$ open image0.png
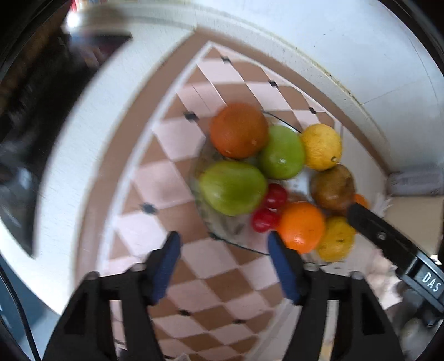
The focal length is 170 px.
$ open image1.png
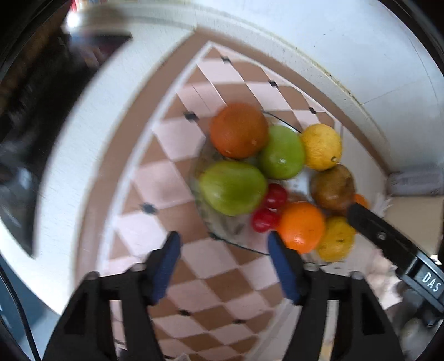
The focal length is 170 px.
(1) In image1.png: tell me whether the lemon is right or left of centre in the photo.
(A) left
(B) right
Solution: (B) right
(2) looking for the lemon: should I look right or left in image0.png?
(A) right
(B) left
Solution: (A) right
